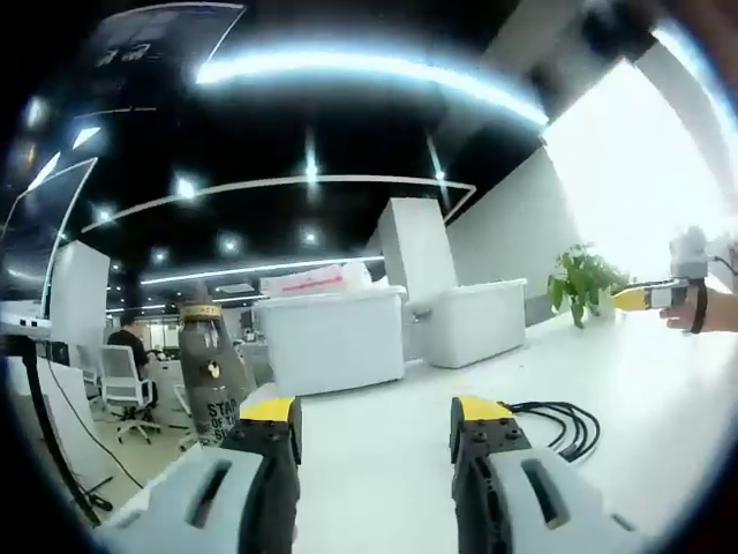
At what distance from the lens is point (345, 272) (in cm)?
65.8

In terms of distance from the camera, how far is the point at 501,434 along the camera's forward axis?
0.219 feet

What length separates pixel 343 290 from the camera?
0.659 meters

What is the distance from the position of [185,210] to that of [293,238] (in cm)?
209.3

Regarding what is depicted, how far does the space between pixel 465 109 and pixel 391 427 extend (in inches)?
111.22

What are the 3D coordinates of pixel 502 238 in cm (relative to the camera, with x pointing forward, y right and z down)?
(313.2, 180.0, -61.2)

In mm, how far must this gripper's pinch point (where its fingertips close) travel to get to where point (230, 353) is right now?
237

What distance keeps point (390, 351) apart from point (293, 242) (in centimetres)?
423.5

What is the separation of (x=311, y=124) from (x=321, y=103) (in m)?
0.283

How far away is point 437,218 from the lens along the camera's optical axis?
3267mm

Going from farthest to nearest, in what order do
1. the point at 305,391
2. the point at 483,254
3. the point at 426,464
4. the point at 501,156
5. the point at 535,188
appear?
the point at 483,254 → the point at 501,156 → the point at 535,188 → the point at 305,391 → the point at 426,464

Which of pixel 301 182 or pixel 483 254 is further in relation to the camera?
pixel 483 254

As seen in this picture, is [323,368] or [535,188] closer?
[323,368]

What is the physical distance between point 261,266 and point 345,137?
3560mm

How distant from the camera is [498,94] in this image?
1.408 meters

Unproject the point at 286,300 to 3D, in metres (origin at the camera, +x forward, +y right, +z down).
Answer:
(0.590, -0.231, 0.050)

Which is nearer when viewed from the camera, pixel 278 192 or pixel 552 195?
pixel 552 195

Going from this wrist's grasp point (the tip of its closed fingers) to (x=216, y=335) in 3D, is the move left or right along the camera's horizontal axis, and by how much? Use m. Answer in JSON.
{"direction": "left", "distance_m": 0.201}

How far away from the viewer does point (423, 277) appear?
2981 millimetres

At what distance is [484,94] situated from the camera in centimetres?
142.4

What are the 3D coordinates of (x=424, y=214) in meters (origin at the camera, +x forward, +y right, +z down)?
(3.239, 0.663, -0.925)

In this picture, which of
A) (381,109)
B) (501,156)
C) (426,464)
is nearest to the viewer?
(426,464)

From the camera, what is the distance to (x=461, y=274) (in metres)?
4.235

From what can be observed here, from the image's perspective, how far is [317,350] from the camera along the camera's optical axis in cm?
60.5

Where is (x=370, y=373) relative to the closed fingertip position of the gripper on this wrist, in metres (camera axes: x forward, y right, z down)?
(0.511, -0.015, 0.204)

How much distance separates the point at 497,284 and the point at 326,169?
269.1 cm

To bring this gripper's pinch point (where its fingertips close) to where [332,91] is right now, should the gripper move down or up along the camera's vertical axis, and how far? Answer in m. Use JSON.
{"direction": "up", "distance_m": 1.805}
